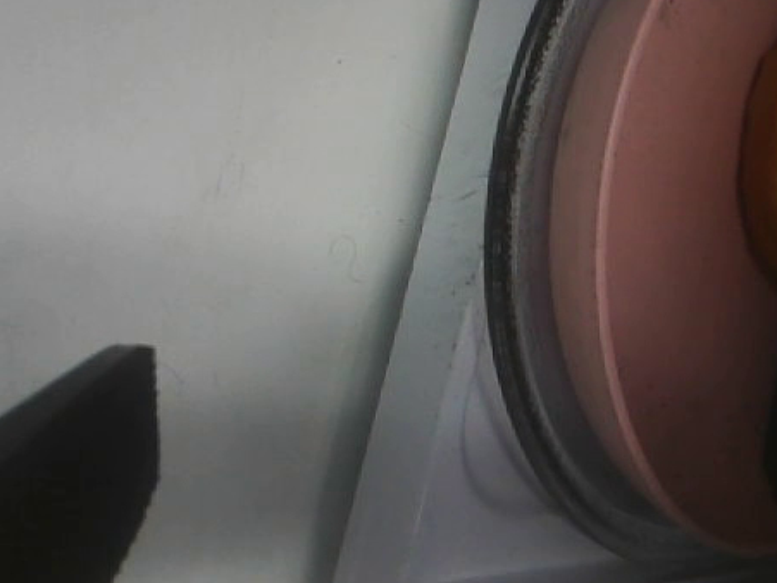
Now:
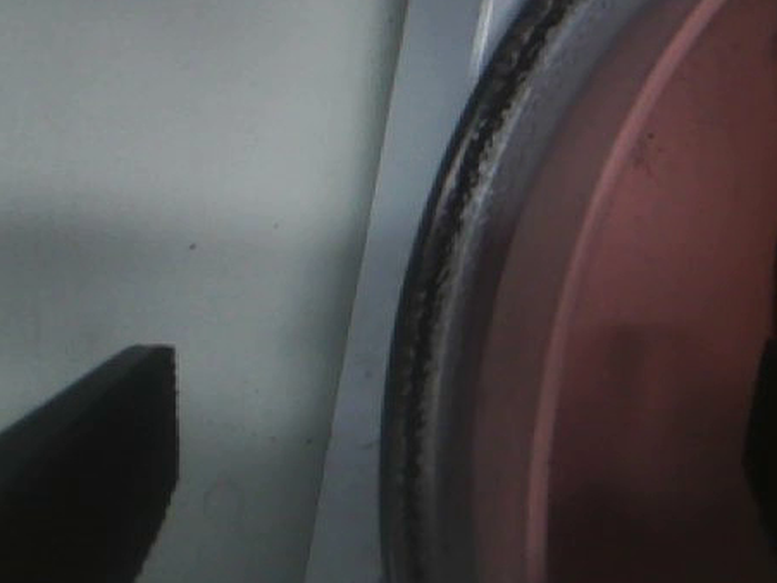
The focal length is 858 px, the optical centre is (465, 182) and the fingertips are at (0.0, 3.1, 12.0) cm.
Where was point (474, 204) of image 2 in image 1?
[557, 28]
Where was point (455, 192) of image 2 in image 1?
[547, 16]
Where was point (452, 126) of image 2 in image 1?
out of view
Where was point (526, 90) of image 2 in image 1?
out of view
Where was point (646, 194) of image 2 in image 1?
[666, 42]
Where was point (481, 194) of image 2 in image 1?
[562, 22]
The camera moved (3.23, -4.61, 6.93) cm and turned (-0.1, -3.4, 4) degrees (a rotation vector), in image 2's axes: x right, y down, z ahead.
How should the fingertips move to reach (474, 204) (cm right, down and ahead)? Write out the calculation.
Same point in image 1: (557, 28)
Lens distortion: small
Without the rotation = (557, 28) rotated by (0.1, 3.4, -4) degrees = (598, 17)
Shift in y = 17 − 204 = -187 px
Pixels from centre = 17 − 182 = -165 px
Depth = (focal length × move down − pixels from centre × move ahead) / shift = (858 × (-4.61) − (-165) × 6.93) / (-187) = (-3955.38 − (-1143.45)) / (-187) = -2811.93 / (-187) = 15.0 cm
Right of the camera = (x − centre x) × depth / focal length = (474 − 465) × 15.0 / 858 = 0.2 cm
Down from the camera = (y − centre y) × depth / focal length = (204 − 182) × 15.0 / 858 = 0.4 cm
From the fingertips = (right, down, depth) − fingertips = (0.2, 0.4, 15.0) − (0.0, 3.1, 12.0) = (0.2, -2.7, 3.0) cm
Would closing now pinch that exact spot? no
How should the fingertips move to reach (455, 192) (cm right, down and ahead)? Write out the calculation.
Same point in image 1: (547, 16)
Lens distortion: small
Without the rotation = (547, 16) rotated by (0.1, 3.4, -4) degrees = (587, 6)
Shift in y = 6 − 192 = -186 px
Pixels from centre = 6 − 182 = -176 px
Depth = (focal length × move down − pixels from centre × move ahead) / shift = (858 × (-4.61) − (-176) × 6.93) / (-186) = (-3955.38 − (-1219.68)) / (-186) = -2735.7 / (-186) = 14.7 cm
Right of the camera = (x − centre x) × depth / focal length = (455 − 465) × 14.7 / 858 = -0.2 cm
Down from the camera = (y − centre y) × depth / focal length = (192 − 182) × 14.7 / 858 = 0.2 cm
From the fingertips = (right, down, depth) − fingertips = (-0.2, 0.2, 14.7) − (0.0, 3.1, 12.0) = (-0.2, -2.9, 2.7) cm
Would closing now pinch that exact spot? no
